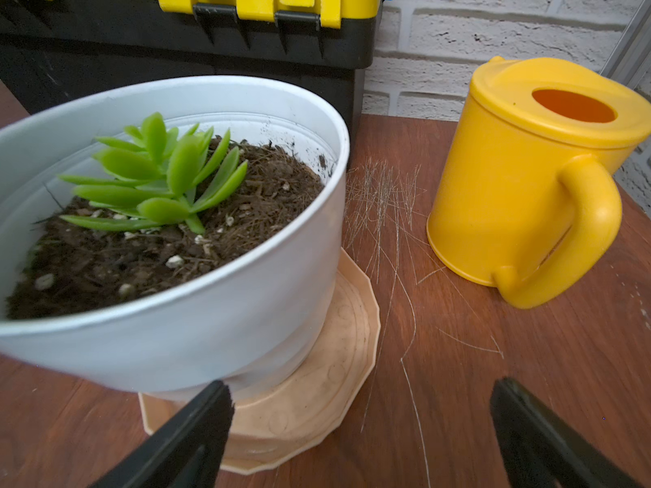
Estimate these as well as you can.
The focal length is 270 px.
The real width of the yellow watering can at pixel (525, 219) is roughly 9.6 centimeters.
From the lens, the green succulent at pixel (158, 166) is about 12.2 centimeters away.
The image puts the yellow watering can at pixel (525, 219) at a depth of 16.1 centimeters.
